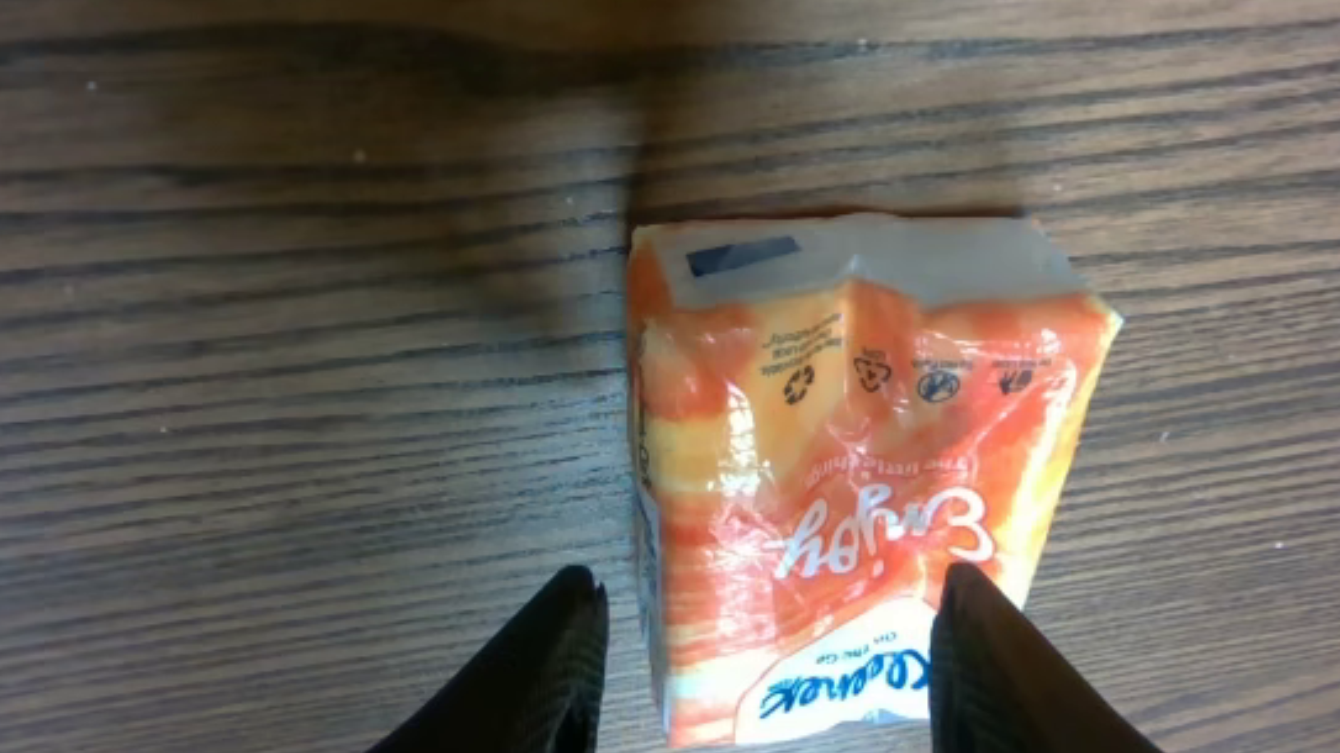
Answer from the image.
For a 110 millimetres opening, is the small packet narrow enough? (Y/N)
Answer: Y
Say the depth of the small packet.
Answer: 93 millimetres
